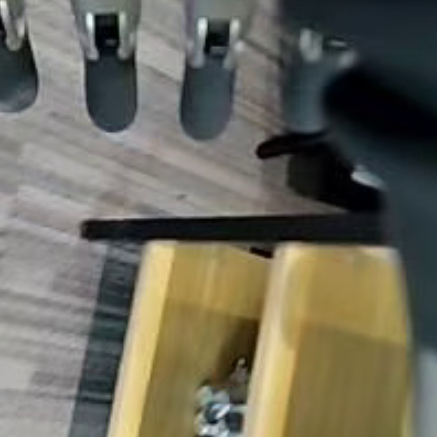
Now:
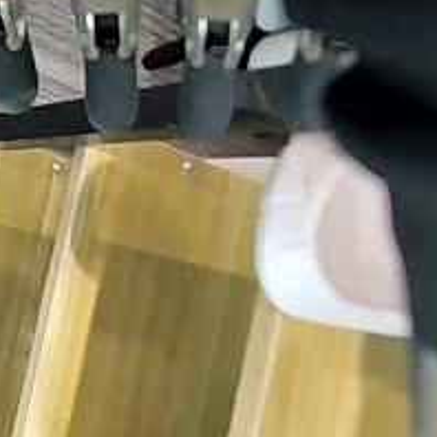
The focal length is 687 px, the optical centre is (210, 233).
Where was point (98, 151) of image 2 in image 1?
[293, 250]
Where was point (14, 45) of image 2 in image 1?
on the gripper
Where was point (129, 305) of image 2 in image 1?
[315, 368]
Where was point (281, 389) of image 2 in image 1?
out of view
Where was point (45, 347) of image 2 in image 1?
[261, 403]
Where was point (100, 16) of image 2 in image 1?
on the gripper
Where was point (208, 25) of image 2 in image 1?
on the gripper
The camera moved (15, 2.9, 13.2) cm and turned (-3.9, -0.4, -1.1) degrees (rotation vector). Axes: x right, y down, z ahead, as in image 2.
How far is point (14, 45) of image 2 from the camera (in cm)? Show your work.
Match in image 1: it moves with the camera, so can't triangulate
Depth: about 16.4 cm
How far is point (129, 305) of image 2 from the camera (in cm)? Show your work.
Match in image 1: (315, 368)
Lens distortion: small
Corrected for the turn = (315, 368) rotated by (3.9, 0.4, 1.1) degrees = (317, 322)
Shift in x = 317 - 129 = 188 px
Pixels from centre = 317 - 210 = 107 px
Depth = (focal length * move right - pixels from centre * move ahead) / shift = (687 * 15 - 107 * 13.2) / 188 = (10305 - 1412.4) / 188 = 8892.6 / 188 = 47.3 cm
